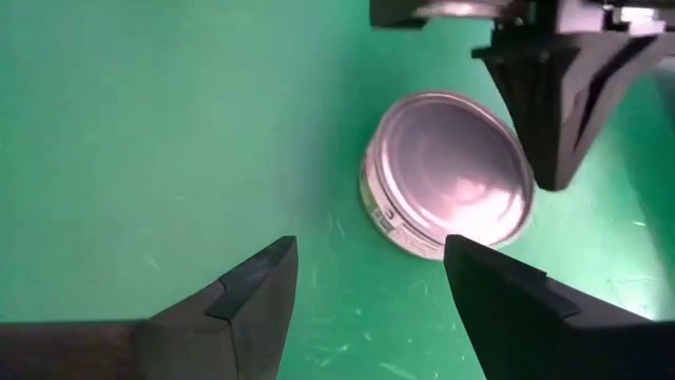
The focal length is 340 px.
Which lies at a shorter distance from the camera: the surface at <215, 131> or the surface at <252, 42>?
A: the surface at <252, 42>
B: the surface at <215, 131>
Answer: B
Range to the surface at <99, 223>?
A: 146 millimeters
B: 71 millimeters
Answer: A
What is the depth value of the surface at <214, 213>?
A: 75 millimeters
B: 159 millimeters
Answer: B
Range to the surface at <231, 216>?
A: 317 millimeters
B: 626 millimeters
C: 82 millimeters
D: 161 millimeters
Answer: D
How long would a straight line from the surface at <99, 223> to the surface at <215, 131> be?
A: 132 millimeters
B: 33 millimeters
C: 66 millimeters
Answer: C
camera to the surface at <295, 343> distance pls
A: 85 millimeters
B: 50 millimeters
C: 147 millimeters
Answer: C
